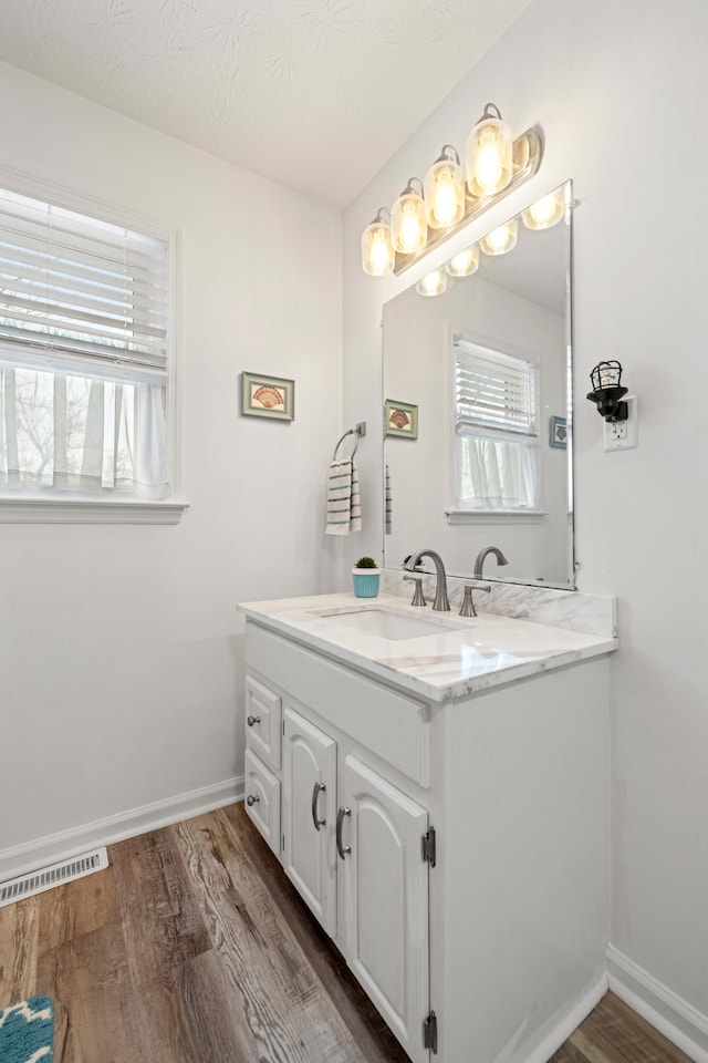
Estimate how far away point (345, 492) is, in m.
1.971
